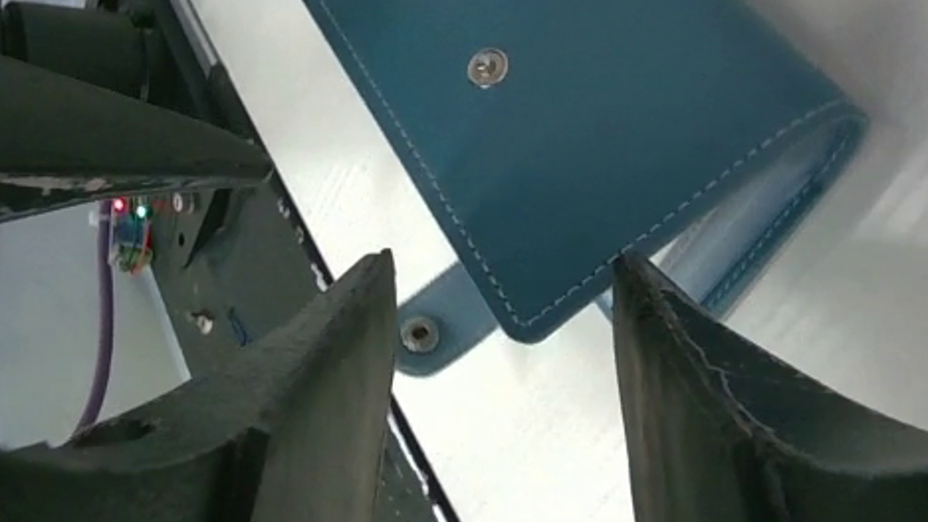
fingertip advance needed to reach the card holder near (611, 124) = 0.027 m
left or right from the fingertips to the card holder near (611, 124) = Right
